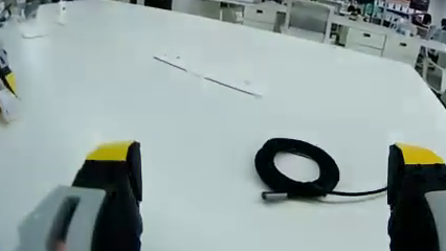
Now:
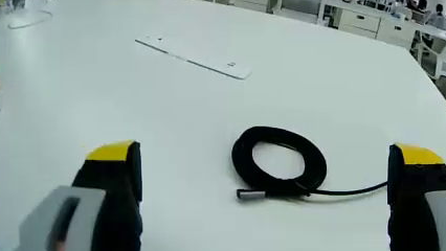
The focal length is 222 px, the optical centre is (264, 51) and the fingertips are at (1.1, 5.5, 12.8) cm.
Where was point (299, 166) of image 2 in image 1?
[315, 171]
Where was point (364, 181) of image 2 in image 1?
[374, 183]
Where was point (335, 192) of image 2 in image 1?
[348, 193]
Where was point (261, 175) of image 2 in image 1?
[282, 179]
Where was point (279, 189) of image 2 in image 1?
[298, 191]
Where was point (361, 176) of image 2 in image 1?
[371, 178]
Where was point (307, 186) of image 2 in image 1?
[324, 188]
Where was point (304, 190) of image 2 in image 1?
[321, 191]
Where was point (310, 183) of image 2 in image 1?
[326, 186]
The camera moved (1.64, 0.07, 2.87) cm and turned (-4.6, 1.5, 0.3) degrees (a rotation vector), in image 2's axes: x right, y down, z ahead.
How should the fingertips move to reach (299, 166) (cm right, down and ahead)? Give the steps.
Same point in image 1: (315, 171)
Lens distortion: too large to triangulate
Estimated depth ≈ 21.0 cm
Right of the camera ≈ 3.7 cm
Down from the camera ≈ 12.1 cm
From the fingertips = (right, down, depth) − fingertips = (3.7, 12.1, 21.0) − (1.1, 5.5, 12.8) = (2.6, 6.6, 8.2) cm
Between the fingers? no
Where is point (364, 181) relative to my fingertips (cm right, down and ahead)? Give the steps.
Same point in image 1: (374, 183)
Lens distortion: too large to triangulate
Estimated depth ≈ 19.0 cm
Right of the camera ≈ 10.8 cm
Down from the camera ≈ 13.9 cm
From the fingertips = (right, down, depth) − fingertips = (10.8, 13.9, 19.0) − (1.1, 5.5, 12.8) = (9.7, 8.4, 6.2) cm
Between the fingers? no
